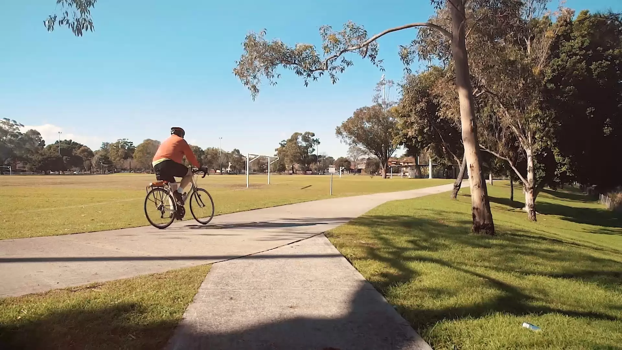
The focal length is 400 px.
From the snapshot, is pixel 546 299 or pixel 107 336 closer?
pixel 107 336

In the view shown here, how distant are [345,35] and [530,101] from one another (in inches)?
418

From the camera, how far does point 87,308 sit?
11.1 ft

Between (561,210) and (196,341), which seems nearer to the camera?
(196,341)

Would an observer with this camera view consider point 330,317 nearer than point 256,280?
Yes

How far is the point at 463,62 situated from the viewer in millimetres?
8719

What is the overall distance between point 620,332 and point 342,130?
74575 millimetres

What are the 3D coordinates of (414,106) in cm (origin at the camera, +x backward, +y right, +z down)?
(-2331, 598, -398)

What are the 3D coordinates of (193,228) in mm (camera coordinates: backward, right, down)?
(-8109, -2369, 1078)

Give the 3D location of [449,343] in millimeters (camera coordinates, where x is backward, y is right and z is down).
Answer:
(-3004, 1032, 1254)

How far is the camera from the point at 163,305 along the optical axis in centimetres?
356

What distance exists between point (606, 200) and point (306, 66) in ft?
117

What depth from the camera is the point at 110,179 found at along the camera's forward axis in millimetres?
51688

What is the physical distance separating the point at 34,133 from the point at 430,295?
5576cm

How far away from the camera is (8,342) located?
2809 millimetres

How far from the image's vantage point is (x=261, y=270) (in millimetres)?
4922

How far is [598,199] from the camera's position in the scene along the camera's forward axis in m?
42.9

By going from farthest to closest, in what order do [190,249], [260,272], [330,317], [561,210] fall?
[561,210] > [190,249] > [260,272] > [330,317]

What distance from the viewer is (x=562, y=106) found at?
18.8m

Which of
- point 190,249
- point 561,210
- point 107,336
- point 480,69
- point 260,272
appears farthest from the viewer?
point 561,210

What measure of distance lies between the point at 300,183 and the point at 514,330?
39.3 m

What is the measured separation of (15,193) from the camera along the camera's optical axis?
19969 millimetres

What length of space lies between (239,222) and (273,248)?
3086 millimetres
